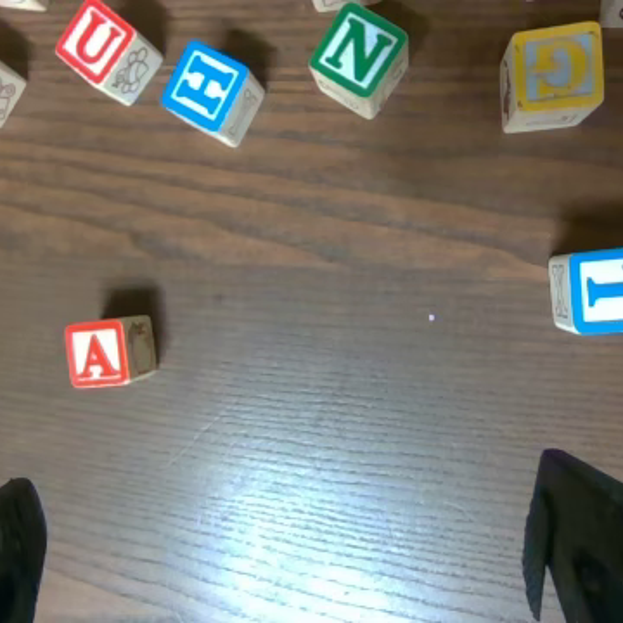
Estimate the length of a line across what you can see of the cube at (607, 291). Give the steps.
Physical size ≈ 2.9 cm
Edges: (603, 251), (611, 332)
Size in the image = √((611 − 603)² + (332 − 251)²) = 81 px
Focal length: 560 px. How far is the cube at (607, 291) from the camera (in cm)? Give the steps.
Depth = focal length × physical size ÷ size in the image = 560 × 2.9 ÷ 81 = 20.0 cm
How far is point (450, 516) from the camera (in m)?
0.248
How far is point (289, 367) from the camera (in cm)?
26.2
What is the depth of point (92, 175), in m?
0.281
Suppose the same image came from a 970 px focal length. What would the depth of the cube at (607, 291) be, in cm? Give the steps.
Depth = focal length × physical size ÷ size in the image = 970 × 2.9 ÷ 81 = 34.7 cm
